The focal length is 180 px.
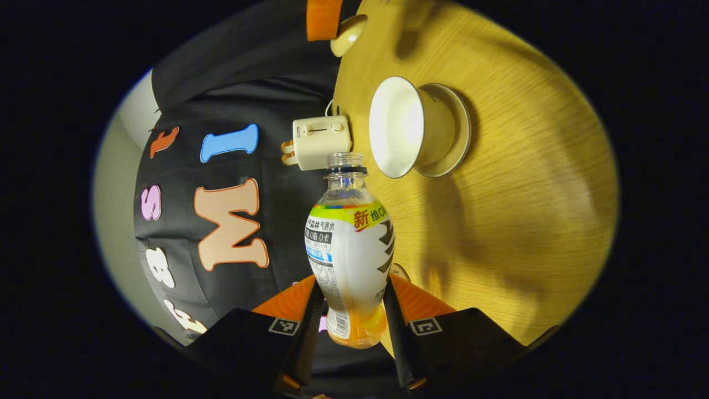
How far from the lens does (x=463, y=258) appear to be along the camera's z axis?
0.145 meters

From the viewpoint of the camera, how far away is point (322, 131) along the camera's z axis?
1.258 feet

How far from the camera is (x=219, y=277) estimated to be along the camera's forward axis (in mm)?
455

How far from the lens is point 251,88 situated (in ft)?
1.612

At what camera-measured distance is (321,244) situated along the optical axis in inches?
3.63

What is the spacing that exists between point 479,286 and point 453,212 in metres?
0.092

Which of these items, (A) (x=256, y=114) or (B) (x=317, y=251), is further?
(A) (x=256, y=114)

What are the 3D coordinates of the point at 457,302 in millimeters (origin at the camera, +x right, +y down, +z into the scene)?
(121, 129, 147)

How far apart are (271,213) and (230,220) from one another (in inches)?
6.27

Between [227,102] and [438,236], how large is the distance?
0.894 m

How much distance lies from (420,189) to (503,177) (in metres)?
0.118

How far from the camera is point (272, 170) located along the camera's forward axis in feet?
1.900

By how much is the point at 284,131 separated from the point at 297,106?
138 millimetres

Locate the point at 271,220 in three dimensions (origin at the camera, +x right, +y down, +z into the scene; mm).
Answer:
(-275, 65, 549)

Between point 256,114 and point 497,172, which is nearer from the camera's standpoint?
point 497,172

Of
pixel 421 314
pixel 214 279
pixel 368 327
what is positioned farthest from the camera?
pixel 214 279

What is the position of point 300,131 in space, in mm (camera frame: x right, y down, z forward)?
(-122, -192, 369)

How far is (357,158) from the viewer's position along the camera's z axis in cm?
10.3

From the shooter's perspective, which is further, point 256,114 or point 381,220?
point 256,114

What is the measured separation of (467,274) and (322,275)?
144 millimetres

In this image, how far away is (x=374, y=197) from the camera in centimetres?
10.6

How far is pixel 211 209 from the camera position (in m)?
0.487

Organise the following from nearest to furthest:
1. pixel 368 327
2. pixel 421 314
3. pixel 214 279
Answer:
pixel 421 314
pixel 368 327
pixel 214 279
